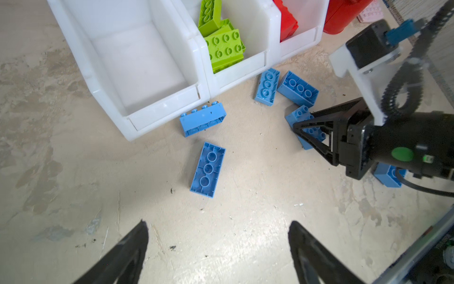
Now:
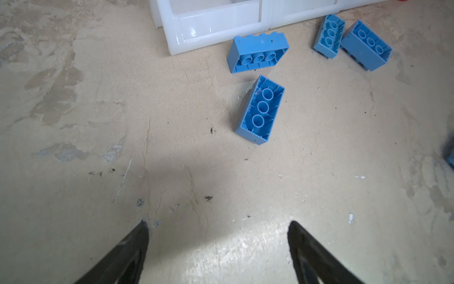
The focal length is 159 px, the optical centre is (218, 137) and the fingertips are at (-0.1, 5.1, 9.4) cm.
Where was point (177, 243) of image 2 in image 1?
out of view
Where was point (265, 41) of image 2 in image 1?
[205, 114]
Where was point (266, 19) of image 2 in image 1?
[205, 95]
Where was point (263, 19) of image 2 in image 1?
[202, 96]
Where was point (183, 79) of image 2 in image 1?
[145, 151]
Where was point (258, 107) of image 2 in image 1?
[204, 170]
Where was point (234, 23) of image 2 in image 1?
[178, 106]
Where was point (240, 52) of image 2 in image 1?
[185, 129]
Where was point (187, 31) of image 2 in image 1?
[138, 124]
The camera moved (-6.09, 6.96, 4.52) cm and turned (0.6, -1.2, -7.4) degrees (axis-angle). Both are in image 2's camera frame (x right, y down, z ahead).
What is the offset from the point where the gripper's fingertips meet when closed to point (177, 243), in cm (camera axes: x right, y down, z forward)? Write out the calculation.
Same point in image 1: out of view, so can't triangulate
Depth: about 14.5 cm
Right of the camera: about -3.7 cm
Down from the camera: about 9.1 cm
Offset = (right, down, depth) - fingertips = (-3.7, 9.1, 14.5) - (-0.1, 5.1, 9.4) = (-3.6, 4.0, 5.1) cm
If I closed now, would that point be between the fingertips? no
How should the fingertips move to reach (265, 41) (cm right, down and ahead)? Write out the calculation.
Same point in image 1: (205, 114)
Lens distortion: small
Without the rotation = (205, 114) rotated by (-0.6, 1.2, 7.4) degrees = (211, 114)
Shift in y = 114 - 41 = 73 px
Pixels from centre = 114 - 137 = -23 px
Depth = (focal length * move down - pixels from centre * move ahead) / shift = (159 * 6.96 - (-23) * 4.52) / 73 = (1106.64 - (-103.96)) / 73 = 1210.6 / 73 = 16.6 cm
Right of the camera: about 4.9 cm
Down from the camera: about -9.3 cm
Offset = (right, down, depth) - fingertips = (4.9, -9.3, 16.6) - (-0.1, 5.1, 9.4) = (5.0, -14.4, 7.2) cm
If I closed now, would that point be between the fingertips? no
